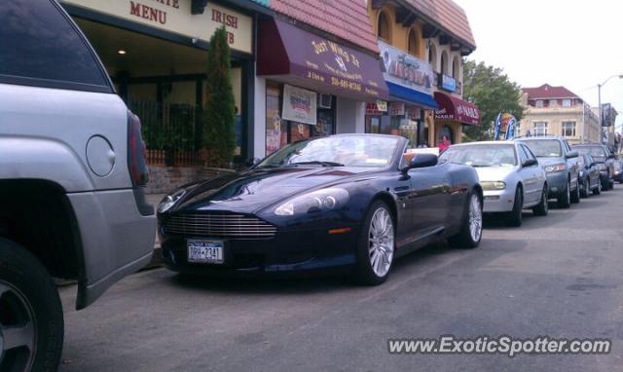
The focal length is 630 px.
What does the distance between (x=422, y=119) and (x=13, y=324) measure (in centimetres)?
2376

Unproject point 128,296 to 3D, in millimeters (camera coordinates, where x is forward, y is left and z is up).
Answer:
(5344, 1563, -941)

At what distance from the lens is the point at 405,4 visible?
71.4 ft

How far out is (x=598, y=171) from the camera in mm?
20000

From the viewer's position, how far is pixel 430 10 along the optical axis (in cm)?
2430

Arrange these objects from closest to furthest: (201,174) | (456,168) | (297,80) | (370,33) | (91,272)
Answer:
1. (91,272)
2. (456,168)
3. (201,174)
4. (297,80)
5. (370,33)

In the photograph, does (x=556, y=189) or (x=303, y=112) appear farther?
(x=303, y=112)

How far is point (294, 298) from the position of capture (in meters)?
5.20

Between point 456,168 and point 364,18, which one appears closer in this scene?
point 456,168

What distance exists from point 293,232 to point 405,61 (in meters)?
18.2

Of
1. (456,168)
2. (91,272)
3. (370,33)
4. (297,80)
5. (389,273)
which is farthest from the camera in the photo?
(370,33)

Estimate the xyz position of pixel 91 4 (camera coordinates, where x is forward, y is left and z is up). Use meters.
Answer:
(10.01, 3.50, 2.90)

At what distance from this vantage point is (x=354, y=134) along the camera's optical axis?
23.5 ft

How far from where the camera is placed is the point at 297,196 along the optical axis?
5.33 meters

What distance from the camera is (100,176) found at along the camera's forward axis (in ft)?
10.2

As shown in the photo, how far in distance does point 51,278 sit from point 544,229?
8834mm

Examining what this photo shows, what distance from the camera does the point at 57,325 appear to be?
9.55 feet

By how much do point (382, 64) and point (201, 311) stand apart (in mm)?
16484

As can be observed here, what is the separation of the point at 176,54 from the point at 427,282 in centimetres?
1001

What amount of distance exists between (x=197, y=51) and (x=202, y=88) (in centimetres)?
174

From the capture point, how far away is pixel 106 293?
5457 mm

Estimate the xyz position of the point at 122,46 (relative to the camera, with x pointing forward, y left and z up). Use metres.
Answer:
(13.62, 4.11, 3.03)

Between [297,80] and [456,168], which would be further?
[297,80]
